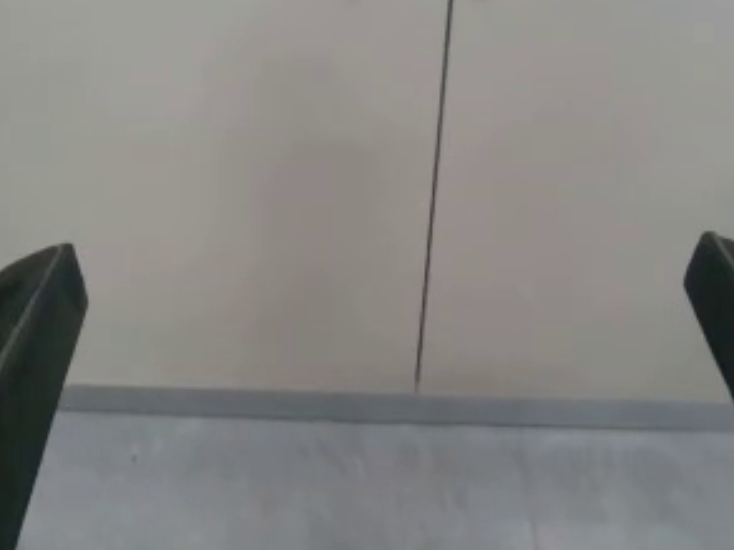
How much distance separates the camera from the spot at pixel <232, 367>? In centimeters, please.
The range from the camera to the spot at pixel <232, 367> is 76.8 cm.

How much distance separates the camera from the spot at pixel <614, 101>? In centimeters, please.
The range from the camera to the spot at pixel <614, 101> is 57.5 cm.

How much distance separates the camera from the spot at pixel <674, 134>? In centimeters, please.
The range from the camera to the spot at pixel <674, 134> is 59.2 cm.

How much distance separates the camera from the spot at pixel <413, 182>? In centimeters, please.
The range from the camera to the spot at pixel <413, 182> is 62.4 cm.

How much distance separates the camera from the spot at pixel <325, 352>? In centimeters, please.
The range from the camera to the spot at pixel <325, 352> is 75.5 cm.

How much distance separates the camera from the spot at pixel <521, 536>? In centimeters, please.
The range from the camera to the spot at pixel <521, 536> is 79.7 cm.

